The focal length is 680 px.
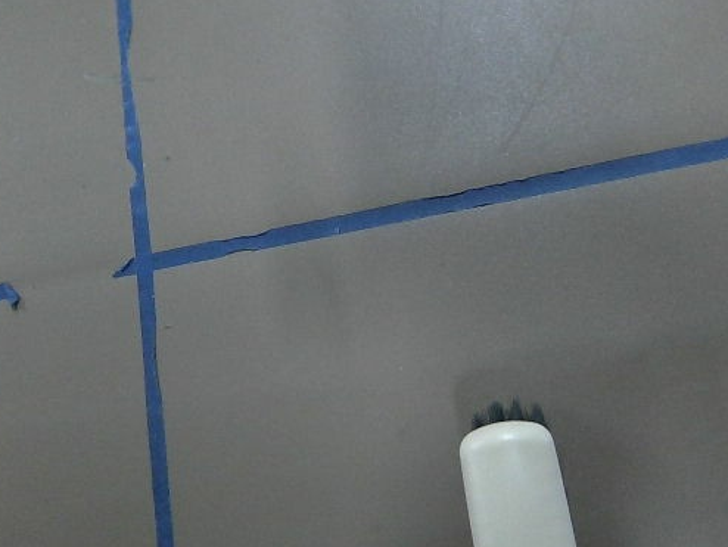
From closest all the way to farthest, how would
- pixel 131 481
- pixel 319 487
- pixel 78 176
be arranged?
pixel 319 487 → pixel 131 481 → pixel 78 176

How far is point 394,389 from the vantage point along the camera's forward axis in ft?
1.13

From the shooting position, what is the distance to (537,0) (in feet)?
1.15

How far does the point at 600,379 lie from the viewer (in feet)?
1.05

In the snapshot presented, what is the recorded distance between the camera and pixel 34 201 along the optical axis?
16.30 inches

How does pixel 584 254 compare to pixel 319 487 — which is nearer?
pixel 584 254

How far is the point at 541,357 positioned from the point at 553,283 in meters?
0.04

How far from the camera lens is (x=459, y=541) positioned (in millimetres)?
327

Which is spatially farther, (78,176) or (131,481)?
(78,176)

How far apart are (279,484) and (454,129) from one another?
0.673 ft

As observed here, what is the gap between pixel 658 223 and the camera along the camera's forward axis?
1.051 ft

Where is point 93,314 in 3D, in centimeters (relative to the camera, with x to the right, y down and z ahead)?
(-15.2, 2.3, 39.5)

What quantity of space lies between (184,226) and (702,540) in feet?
1.00

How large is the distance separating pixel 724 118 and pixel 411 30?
165 millimetres

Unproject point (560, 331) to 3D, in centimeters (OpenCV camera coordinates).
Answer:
(9.6, 2.8, 32.6)

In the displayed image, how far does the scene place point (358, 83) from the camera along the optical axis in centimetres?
37.0

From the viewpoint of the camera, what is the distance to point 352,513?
0.34 meters

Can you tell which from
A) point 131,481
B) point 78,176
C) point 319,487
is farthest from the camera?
point 78,176

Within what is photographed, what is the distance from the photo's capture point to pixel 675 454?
30.6cm

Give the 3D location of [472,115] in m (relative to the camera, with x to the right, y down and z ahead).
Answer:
(0.056, -0.082, 0.351)

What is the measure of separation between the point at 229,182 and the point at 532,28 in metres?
0.18

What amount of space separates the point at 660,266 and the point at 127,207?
289mm

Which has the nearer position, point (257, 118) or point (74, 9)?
point (257, 118)
